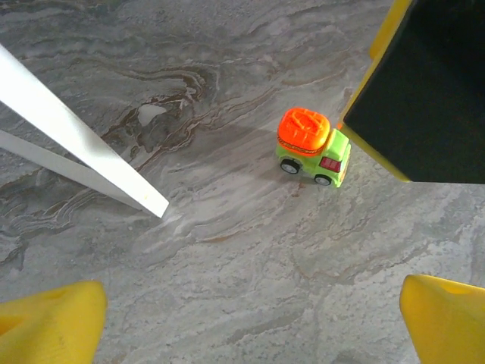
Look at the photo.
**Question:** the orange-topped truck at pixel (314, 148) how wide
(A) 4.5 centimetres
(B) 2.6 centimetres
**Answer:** A

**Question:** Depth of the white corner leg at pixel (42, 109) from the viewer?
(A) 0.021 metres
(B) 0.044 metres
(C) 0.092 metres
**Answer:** C

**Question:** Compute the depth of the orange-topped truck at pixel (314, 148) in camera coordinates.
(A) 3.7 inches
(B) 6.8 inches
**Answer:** B

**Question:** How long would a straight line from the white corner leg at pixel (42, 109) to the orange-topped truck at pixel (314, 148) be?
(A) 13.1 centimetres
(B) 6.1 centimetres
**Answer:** A

